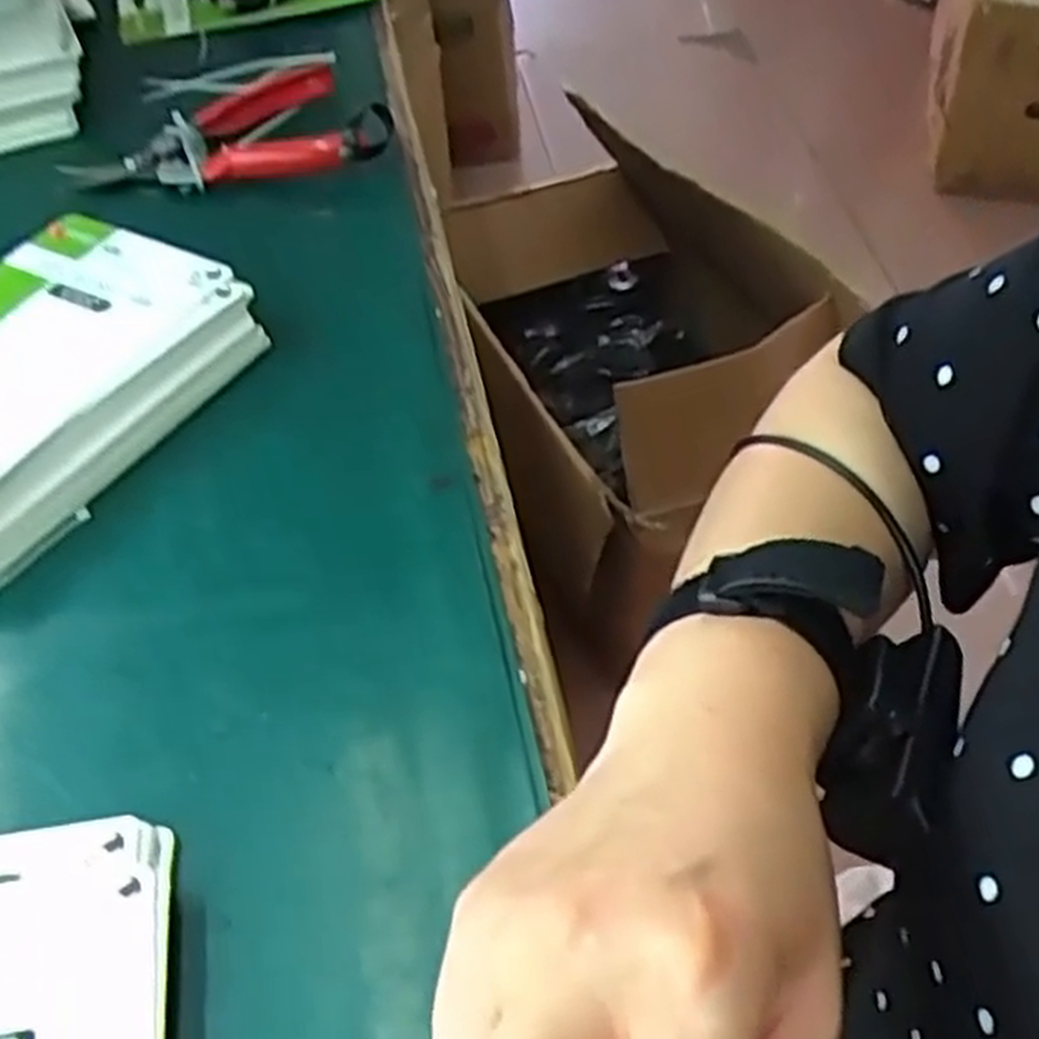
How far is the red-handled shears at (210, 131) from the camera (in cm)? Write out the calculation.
Opposite edges: (59, 169), (386, 104)
Real size across the view ≈ 18.4 cm
Size in the image = sqrt((386 - 59)^2 + (169 - 104)^2) = 333 px
Focal length ≈ 1040 px
Depth = focal length * real size / size in the image = 1040 * 18.4 / 333 = 57.5 cm
